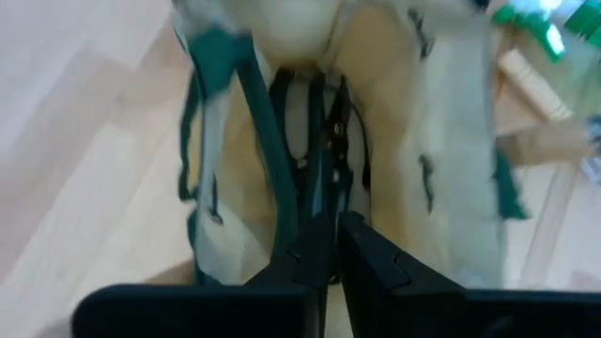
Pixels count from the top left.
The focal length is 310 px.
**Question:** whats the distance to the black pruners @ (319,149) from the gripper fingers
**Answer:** 0.149 m

